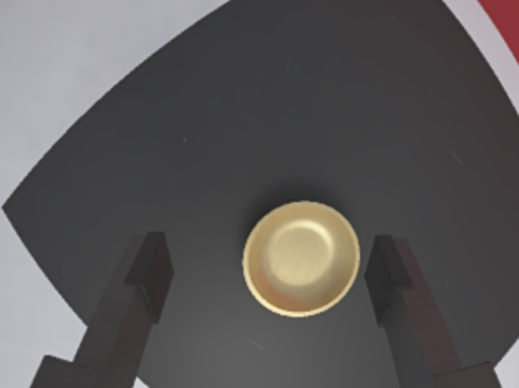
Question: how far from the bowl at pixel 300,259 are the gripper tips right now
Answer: 3.4 inches

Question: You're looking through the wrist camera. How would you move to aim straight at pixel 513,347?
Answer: 11.4 inches right / 7.8 inches down

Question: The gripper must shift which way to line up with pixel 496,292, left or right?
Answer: Right

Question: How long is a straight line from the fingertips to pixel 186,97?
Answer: 5.2 inches

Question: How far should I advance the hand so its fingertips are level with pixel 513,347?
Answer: 0.9 inches

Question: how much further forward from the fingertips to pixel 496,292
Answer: 2.3 inches

